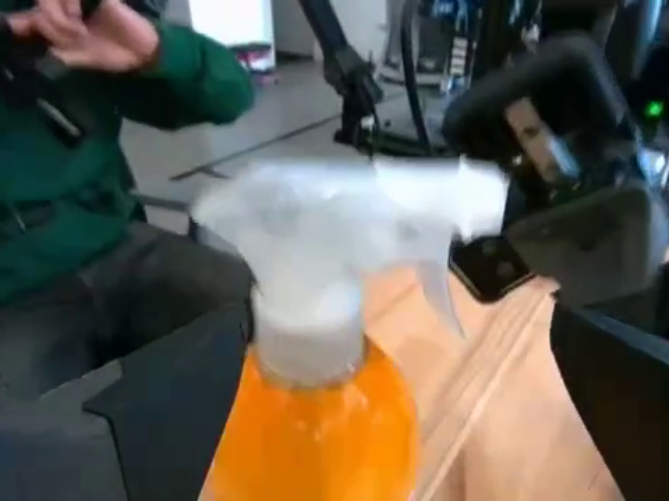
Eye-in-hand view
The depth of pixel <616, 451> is 0.080m.
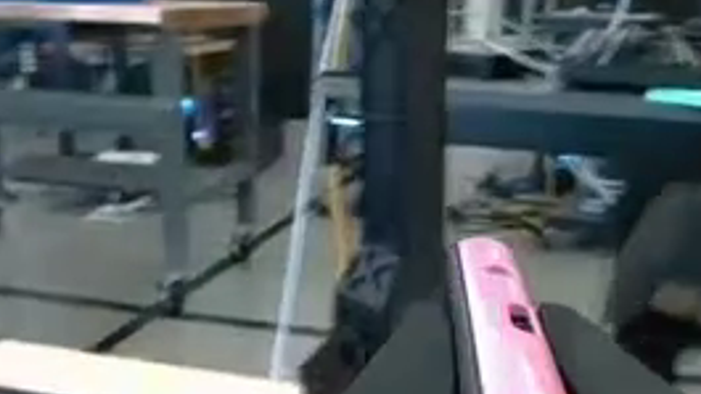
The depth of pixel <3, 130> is 3.343m.
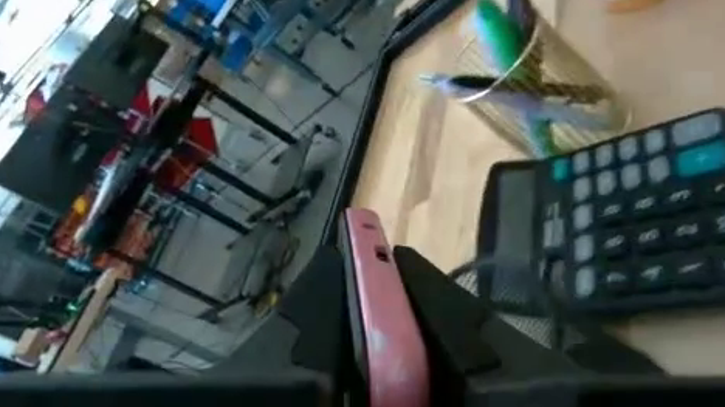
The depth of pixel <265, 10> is 3.338m.
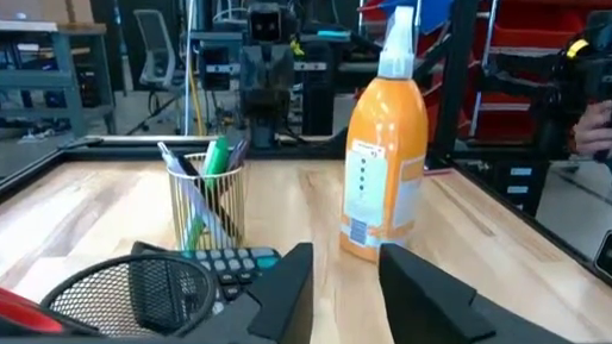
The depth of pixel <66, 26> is 2.732m.
